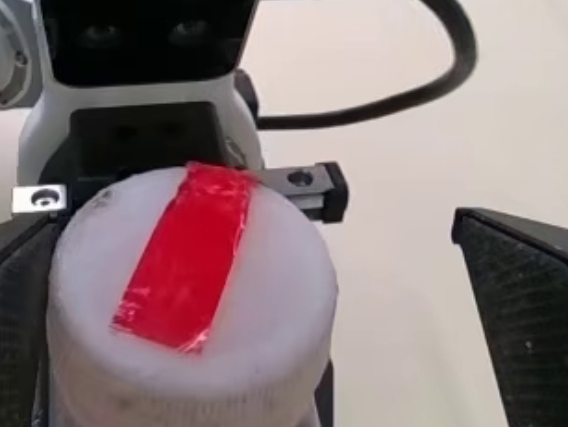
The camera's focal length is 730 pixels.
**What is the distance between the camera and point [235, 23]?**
roughly 142 mm

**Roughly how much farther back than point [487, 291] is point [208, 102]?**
roughly 67 mm

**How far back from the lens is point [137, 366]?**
roughly 84 mm

